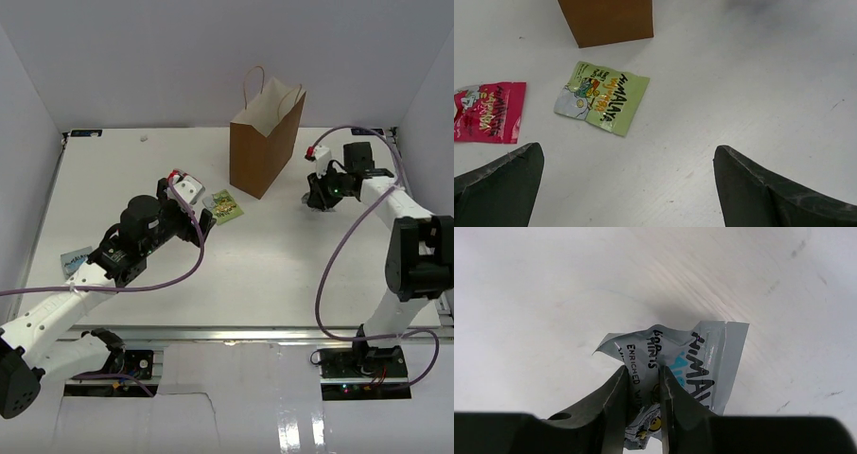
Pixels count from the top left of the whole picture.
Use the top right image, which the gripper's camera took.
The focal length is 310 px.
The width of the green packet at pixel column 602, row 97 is 0.103 meters.
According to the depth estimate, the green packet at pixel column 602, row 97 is 0.410 meters from the camera.
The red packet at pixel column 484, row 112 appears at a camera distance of 0.418 meters.
